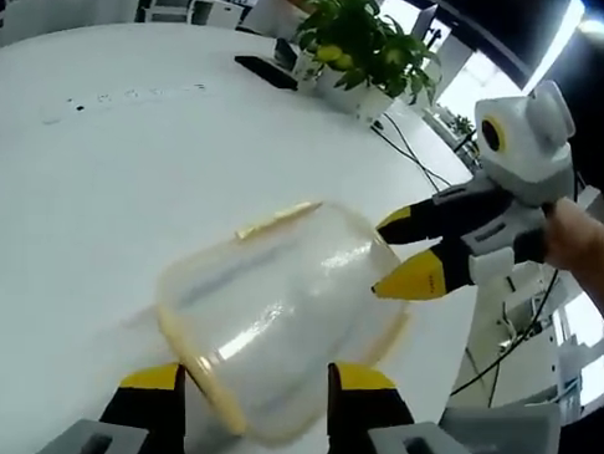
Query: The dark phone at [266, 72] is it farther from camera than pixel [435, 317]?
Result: Yes
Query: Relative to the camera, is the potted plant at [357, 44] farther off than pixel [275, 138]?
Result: Yes
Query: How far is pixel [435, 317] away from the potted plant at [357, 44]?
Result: Roughly 556 mm.
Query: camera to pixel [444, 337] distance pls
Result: It's 313 mm away.
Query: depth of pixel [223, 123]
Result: Somewhere near 338 mm.
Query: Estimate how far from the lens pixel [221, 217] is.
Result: Close to 239 mm.
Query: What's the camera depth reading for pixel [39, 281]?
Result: The camera is 115 mm from pixel [39, 281].
